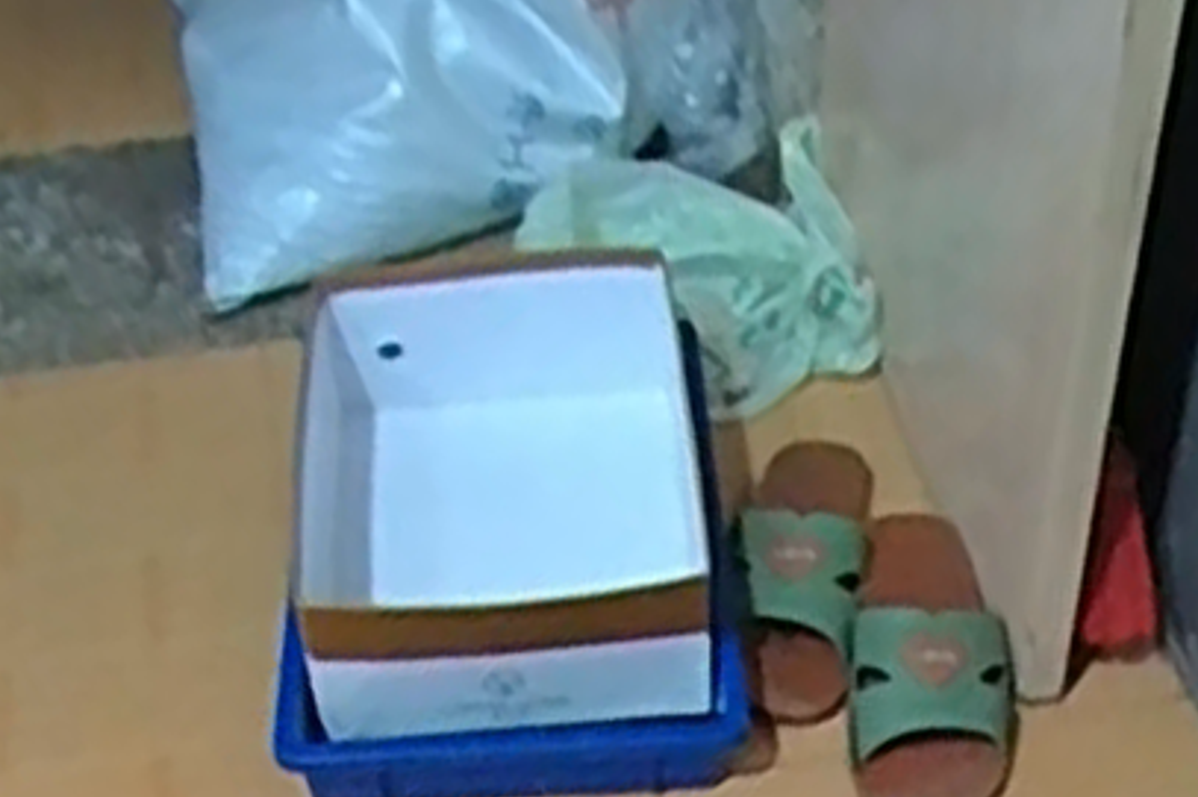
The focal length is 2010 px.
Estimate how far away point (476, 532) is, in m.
1.106
